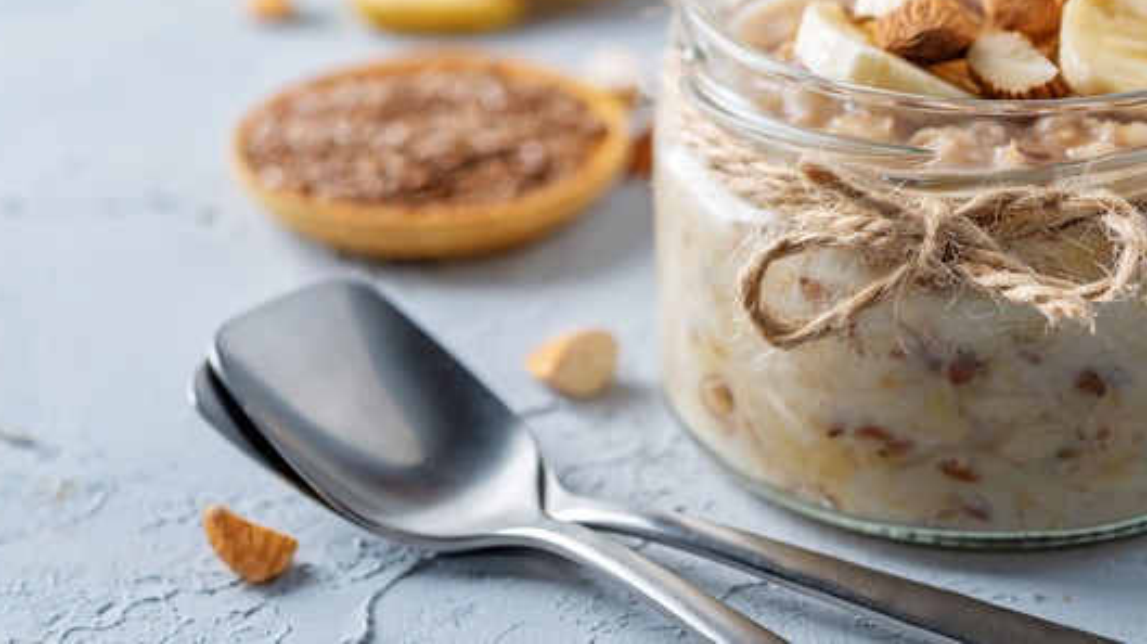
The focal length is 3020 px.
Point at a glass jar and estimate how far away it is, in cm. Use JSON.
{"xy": [987, 237], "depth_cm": 39.8}
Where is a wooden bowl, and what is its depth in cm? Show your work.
Pixel: (445, 220)
Edge pixels: (259, 202), (627, 155)
Span in pixels = √((627 − 259)² + (202 − 155)²) = 371 px
Real span ≈ 6.3 cm
Depth = focal length × real span / span in pixels = 3020 × 6.3 / 371 = 51.3 cm
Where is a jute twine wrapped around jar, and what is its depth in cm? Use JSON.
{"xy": [983, 222], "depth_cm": 39.9}
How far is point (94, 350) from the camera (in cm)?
49.0
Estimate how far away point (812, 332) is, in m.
0.403
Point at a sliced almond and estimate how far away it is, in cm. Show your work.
Pixel: (926, 29)
Edge pixels: (870, 33), (981, 24)
Span in pixels = √((981 − 870)² + (33 − 24)²) = 111 px
Real span ≈ 1.6 cm
Depth = focal length × real span / span in pixels = 3020 × 1.6 / 111 = 43.5 cm
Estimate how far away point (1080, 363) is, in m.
0.407
